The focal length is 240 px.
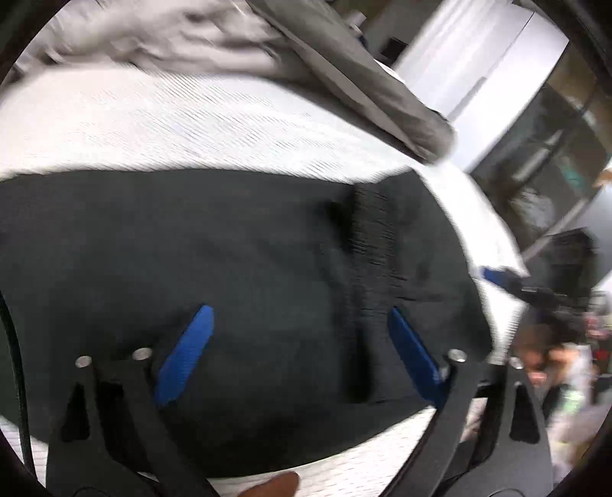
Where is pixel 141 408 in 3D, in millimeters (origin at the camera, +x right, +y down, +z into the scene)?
(-47, 48, 47)

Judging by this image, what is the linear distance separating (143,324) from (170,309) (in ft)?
0.079

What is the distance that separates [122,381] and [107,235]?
0.147 meters

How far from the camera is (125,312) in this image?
0.432 ft

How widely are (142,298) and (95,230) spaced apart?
75 mm

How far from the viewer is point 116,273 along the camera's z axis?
142 millimetres

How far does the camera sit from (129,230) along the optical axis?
16.0 centimetres

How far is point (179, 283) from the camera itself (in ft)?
0.523

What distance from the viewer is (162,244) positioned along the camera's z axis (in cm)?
16.9

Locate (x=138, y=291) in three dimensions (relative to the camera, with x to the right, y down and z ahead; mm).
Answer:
(-119, 32, 144)

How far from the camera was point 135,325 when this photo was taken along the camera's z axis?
12.9 cm

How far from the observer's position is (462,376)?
0.203ft

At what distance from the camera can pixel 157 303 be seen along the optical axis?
14.4cm

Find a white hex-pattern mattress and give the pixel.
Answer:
(191,122)

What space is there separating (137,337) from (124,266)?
0.188 feet
